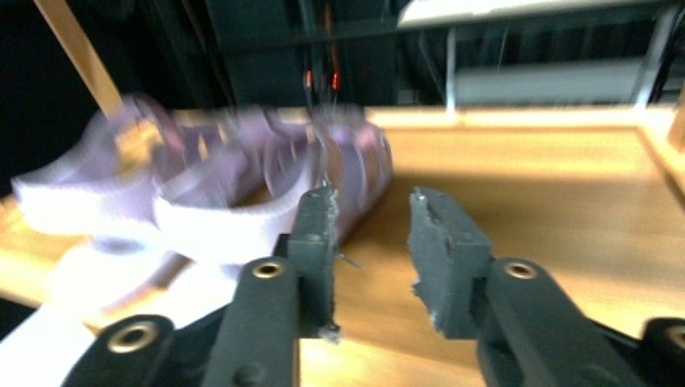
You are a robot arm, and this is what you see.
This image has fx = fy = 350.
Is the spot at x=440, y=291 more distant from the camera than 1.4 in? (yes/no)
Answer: yes
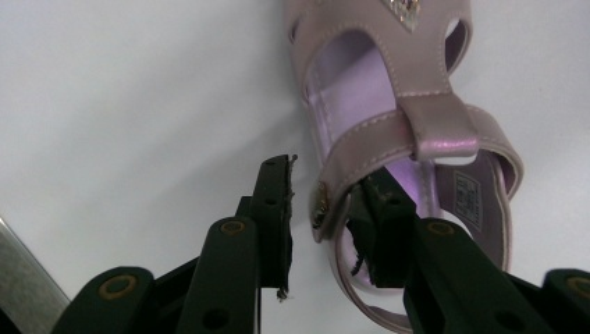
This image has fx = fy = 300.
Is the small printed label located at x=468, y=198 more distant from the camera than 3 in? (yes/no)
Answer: yes
